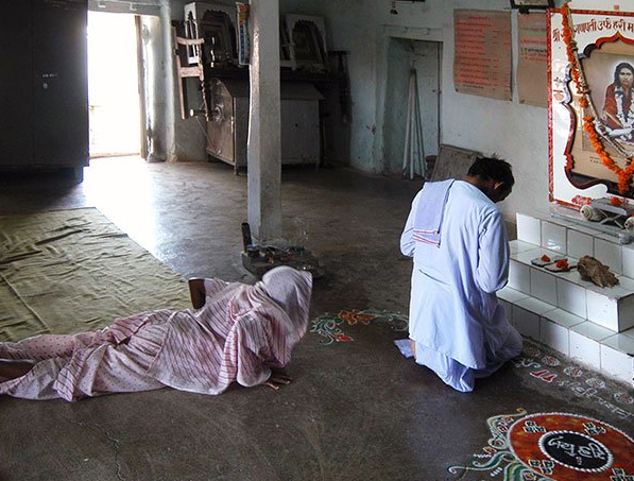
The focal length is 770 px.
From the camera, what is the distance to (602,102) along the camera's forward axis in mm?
5729

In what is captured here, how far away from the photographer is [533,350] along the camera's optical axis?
5136 mm

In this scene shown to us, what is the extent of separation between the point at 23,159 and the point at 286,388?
7268 mm

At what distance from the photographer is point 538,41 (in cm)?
807

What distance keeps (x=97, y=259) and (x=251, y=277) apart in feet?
5.08

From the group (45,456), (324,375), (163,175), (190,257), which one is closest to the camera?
(45,456)

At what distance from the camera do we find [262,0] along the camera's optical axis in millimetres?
6783

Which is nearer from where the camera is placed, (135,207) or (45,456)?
(45,456)

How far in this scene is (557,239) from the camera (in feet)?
18.8

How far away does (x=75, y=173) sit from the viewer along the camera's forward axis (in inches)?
434

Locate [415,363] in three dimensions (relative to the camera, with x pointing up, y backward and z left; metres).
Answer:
(-0.79, -4.96, -0.64)

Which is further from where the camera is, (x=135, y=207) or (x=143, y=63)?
(x=143, y=63)

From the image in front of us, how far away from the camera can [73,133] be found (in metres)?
10.8

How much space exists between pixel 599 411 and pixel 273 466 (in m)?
1.88

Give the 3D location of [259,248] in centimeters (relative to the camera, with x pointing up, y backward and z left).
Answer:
(-8, -687, 51)

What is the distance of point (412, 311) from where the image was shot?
480cm

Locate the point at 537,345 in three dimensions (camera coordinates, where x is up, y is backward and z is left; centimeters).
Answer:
(-71, -520, -149)

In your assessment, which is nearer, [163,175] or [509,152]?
[509,152]

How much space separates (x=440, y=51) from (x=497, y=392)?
270 inches

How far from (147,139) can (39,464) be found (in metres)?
9.81

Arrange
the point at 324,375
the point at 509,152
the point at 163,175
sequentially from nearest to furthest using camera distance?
the point at 324,375
the point at 509,152
the point at 163,175

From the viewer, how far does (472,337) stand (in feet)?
14.9

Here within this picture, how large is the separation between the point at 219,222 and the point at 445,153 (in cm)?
296
